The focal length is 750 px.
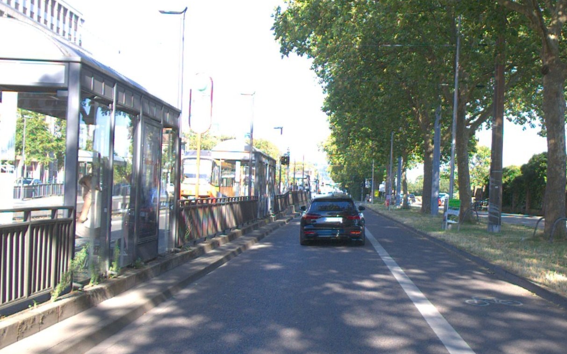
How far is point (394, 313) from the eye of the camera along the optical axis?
9353 millimetres

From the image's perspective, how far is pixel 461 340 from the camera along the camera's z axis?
7666mm

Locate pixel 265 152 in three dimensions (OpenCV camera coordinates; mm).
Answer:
(-830, -1111, 35911)

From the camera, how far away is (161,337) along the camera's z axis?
7.96 meters

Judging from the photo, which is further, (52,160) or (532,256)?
(52,160)

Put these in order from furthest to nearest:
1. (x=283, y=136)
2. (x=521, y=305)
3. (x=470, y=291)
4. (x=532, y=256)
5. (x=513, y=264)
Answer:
(x=283, y=136) > (x=532, y=256) > (x=513, y=264) > (x=470, y=291) > (x=521, y=305)

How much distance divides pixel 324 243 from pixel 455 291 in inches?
428

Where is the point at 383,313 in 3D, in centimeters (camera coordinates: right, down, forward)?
(125, 164, 938)

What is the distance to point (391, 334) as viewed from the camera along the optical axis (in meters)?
8.06

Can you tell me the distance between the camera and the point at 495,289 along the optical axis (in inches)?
458

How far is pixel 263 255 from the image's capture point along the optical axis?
18197 mm

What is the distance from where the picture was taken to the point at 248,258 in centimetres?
1741

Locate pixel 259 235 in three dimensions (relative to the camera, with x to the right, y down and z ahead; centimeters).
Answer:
(-76, 175, 2397)

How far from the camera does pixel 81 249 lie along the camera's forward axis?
9276mm

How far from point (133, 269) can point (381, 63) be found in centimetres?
3073

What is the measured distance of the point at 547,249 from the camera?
1874 cm

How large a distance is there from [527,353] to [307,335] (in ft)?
7.52

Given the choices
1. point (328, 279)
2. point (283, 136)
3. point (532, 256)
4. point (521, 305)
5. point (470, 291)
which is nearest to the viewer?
point (521, 305)

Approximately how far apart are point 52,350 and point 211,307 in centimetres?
339

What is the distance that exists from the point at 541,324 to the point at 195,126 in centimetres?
1129

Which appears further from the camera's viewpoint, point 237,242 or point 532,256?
point 237,242

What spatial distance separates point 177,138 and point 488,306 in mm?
6838

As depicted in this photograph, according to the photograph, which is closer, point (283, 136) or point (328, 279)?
point (328, 279)
